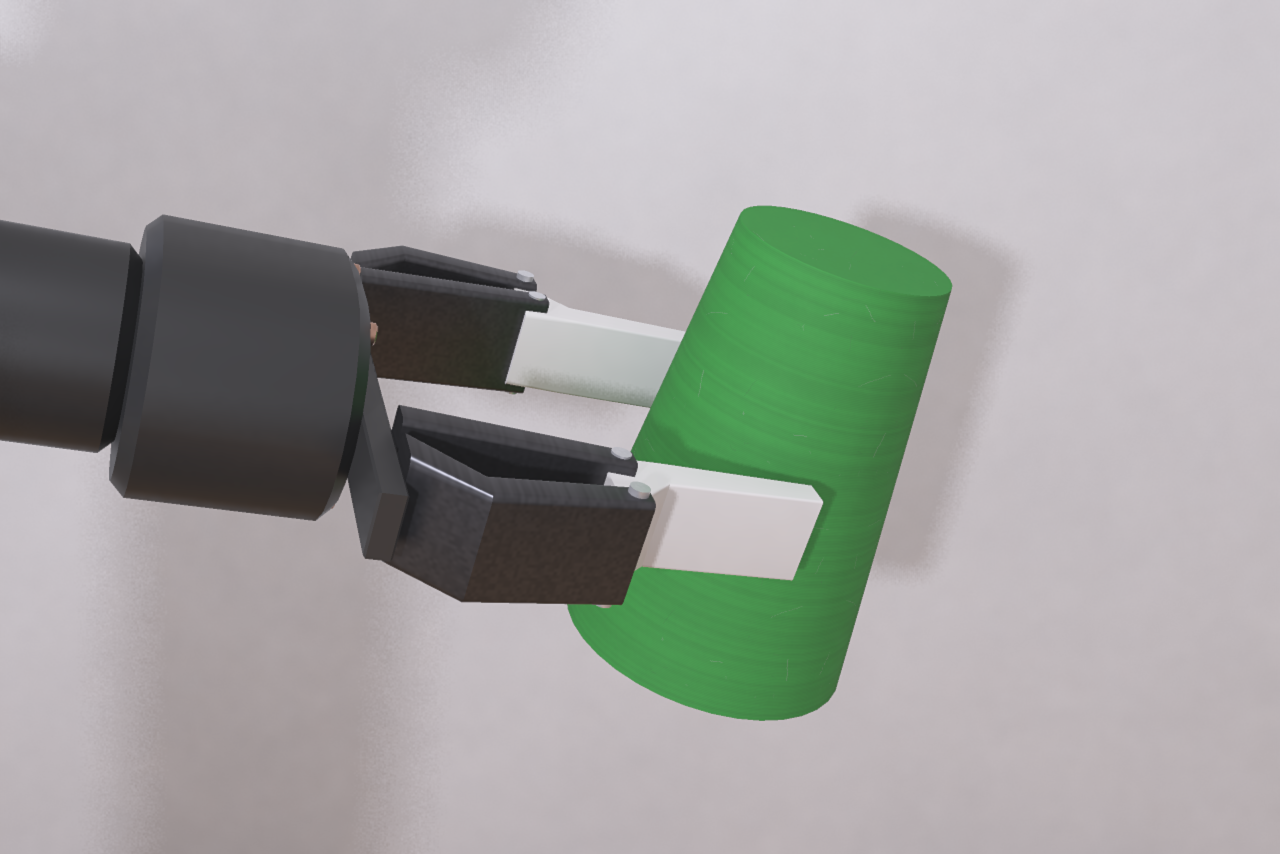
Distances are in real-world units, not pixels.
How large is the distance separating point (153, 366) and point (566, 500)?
3.34 inches

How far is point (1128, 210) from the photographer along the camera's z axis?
1.902 ft

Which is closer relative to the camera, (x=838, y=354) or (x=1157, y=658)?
(x=838, y=354)

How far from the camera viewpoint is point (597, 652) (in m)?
0.374

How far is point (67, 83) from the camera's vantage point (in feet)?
1.808

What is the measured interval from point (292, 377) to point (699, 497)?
8.9cm

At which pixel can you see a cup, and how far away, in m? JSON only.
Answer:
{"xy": [789, 406], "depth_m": 0.342}

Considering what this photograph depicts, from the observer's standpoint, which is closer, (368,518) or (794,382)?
(368,518)

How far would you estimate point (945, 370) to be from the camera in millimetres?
604

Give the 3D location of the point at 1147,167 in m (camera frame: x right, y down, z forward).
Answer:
(0.196, -0.100, 0.573)

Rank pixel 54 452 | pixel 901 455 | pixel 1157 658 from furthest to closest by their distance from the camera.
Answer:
1. pixel 1157 658
2. pixel 54 452
3. pixel 901 455

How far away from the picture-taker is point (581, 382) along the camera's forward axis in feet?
1.308

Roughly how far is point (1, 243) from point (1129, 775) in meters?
0.561

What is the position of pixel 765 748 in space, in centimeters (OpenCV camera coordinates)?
(5.7, 14.6, 67.5)

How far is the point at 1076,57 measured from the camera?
0.556 m

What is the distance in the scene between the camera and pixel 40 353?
0.294 metres

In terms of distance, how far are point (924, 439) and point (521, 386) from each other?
266 mm

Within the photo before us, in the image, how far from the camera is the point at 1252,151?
1.876ft
